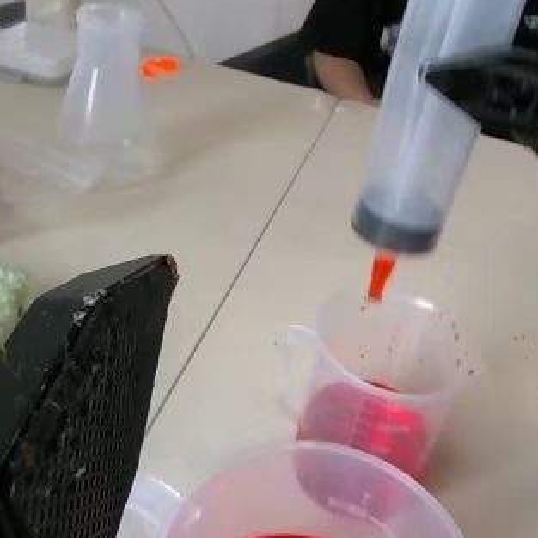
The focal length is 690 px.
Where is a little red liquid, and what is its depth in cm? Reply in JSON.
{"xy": [346, 415], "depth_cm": 30.3}
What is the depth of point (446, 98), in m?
0.239
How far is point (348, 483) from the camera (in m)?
0.236
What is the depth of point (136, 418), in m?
0.084
